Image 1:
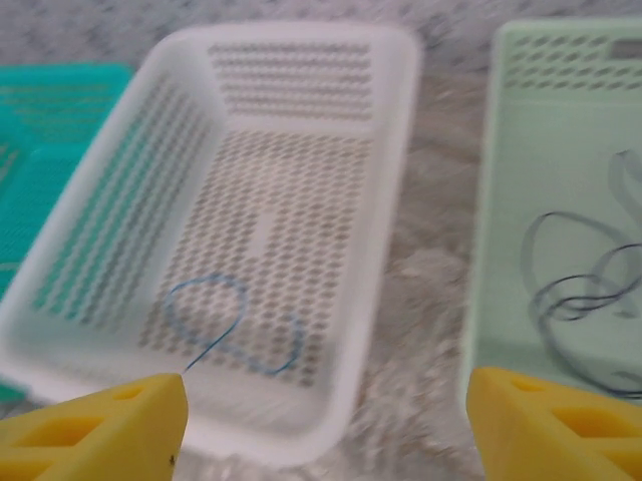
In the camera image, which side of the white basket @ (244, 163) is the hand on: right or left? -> Right.
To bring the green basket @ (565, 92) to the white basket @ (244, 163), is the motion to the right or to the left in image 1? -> Left.
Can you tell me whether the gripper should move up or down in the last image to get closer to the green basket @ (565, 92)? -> Up.
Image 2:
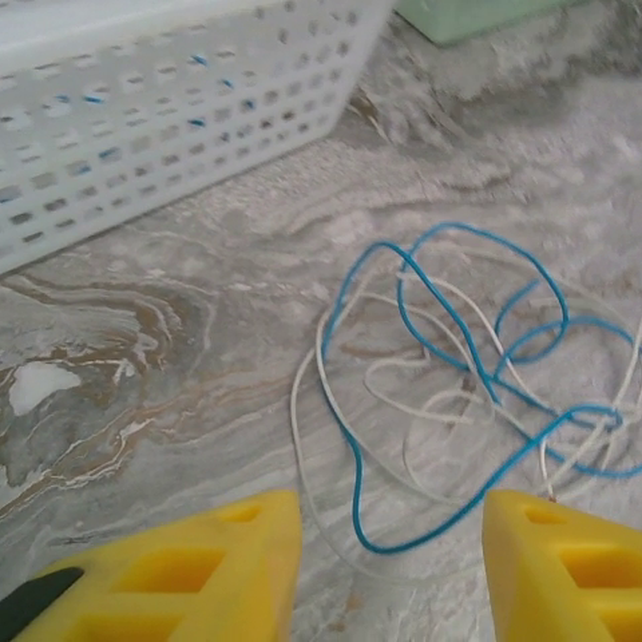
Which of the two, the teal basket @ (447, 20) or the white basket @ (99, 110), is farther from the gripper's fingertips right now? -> The teal basket.
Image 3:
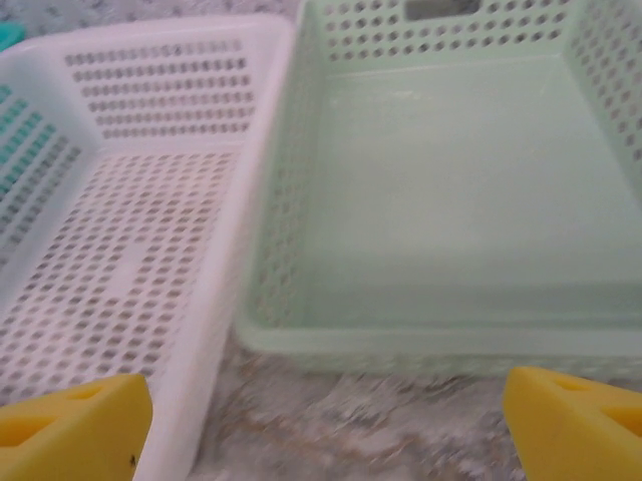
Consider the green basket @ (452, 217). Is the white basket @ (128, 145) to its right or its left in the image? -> Left.
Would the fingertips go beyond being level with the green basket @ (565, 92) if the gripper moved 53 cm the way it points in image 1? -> Yes.
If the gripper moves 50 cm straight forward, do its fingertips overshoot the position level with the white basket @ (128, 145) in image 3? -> Yes.
